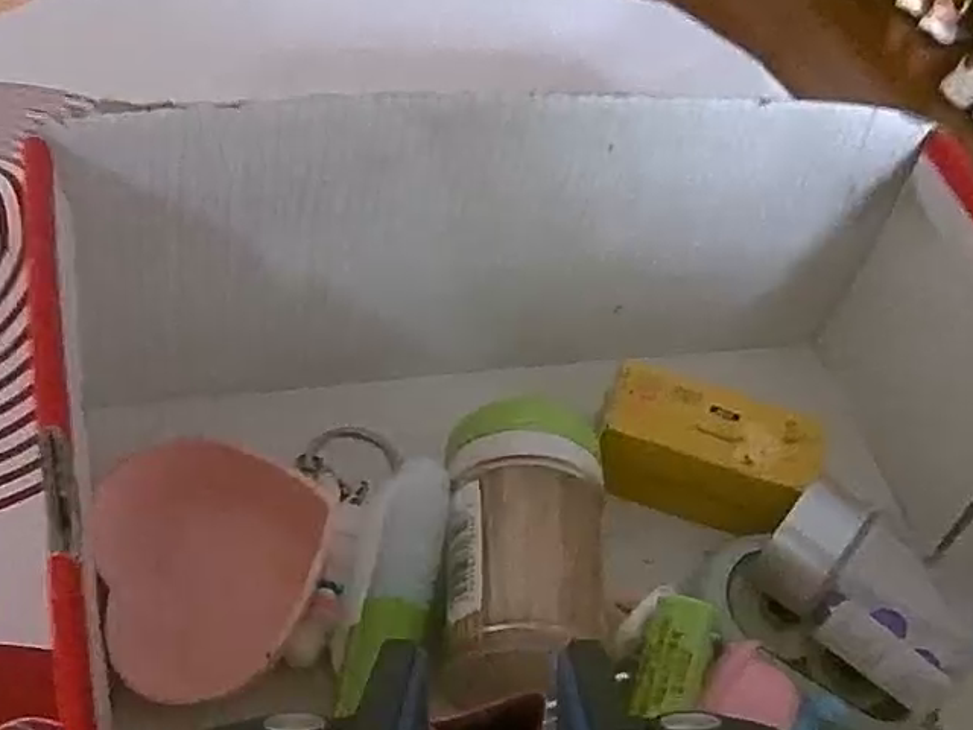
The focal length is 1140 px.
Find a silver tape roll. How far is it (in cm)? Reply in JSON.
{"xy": [818, 548], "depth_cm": 30.1}
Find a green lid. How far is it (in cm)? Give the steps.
Position in the image: (525, 420)
Edges: (454, 429), (592, 425)
Size in the image = √((592 − 454)² + (429 − 425)²) = 138 px
Actual size ≈ 4.0 cm
Depth = focal length × actual size / size in the image = 1140 × 4.0 / 138 = 33.0 cm
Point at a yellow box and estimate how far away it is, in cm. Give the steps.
Position in the image: (710, 447)
Edges: (685, 520), (729, 388)
Size in the image = √((729 − 685)² + (520 − 388)²) = 139 px
Actual size ≈ 4.4 cm
Depth = focal length × actual size / size in the image = 1140 × 4.4 / 139 = 36.1 cm
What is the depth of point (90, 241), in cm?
28.9
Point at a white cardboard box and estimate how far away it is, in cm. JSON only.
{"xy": [441, 236], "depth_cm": 33.4}
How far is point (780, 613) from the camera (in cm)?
32.8
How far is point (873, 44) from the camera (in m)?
2.279
